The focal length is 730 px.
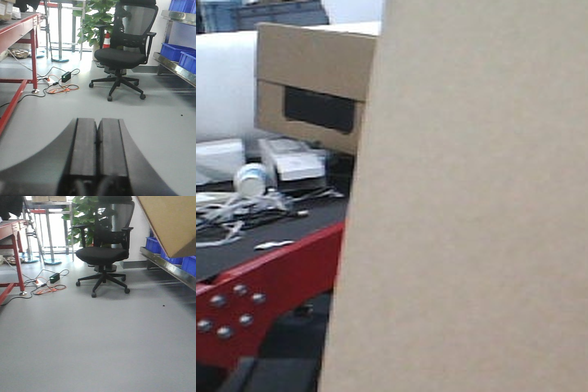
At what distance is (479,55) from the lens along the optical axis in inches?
3.92

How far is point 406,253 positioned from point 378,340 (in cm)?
1.1

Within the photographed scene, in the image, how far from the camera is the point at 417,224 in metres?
0.09

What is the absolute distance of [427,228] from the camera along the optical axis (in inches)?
3.64

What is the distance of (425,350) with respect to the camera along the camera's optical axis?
0.285ft

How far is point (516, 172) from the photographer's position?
3.65 inches

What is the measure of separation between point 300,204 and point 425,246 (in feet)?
4.09

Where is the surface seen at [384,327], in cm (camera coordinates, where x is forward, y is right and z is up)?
(8.9, -0.1, -1.6)

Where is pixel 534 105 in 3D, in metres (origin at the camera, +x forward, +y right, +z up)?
(0.095, 0.019, 0.012)

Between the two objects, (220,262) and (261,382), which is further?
(220,262)

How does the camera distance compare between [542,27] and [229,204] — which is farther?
[229,204]

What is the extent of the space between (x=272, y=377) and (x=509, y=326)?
0.03 metres

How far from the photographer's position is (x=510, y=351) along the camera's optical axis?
0.278ft

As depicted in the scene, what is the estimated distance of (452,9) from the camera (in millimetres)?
103

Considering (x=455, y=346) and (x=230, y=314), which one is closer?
(x=455, y=346)

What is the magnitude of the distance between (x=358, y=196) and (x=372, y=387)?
2.5cm

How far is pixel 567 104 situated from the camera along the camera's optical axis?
0.09m

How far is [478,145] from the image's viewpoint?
0.312 ft

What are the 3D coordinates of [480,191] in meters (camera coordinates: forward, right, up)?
(0.093, 0.011, 0.001)

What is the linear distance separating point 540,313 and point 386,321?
0.061 ft
